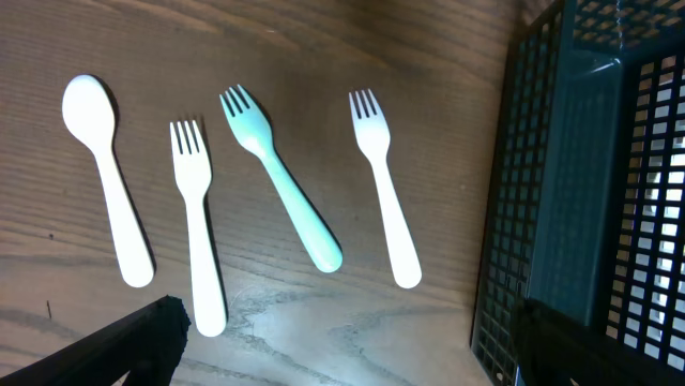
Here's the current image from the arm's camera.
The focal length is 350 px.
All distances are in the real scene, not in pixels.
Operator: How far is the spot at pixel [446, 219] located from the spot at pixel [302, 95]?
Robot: 0.150 m.
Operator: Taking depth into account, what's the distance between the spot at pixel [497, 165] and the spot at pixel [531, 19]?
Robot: 0.126 m.
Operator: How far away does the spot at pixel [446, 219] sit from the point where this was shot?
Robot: 0.281 m.
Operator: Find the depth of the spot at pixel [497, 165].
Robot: 0.275 m.
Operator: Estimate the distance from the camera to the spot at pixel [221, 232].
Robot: 0.265 m.
